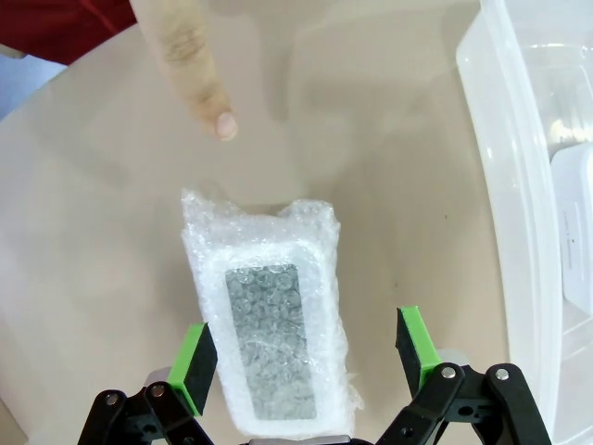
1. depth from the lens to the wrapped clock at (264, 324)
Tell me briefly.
About 186mm.
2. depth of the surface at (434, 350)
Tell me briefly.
About 105mm.
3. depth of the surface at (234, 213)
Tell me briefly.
About 231mm.
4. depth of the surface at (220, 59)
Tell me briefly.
About 213mm.
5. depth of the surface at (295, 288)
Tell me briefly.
About 181mm.
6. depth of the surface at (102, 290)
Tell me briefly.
About 248mm.
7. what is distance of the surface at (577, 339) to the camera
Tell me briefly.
Around 231mm.
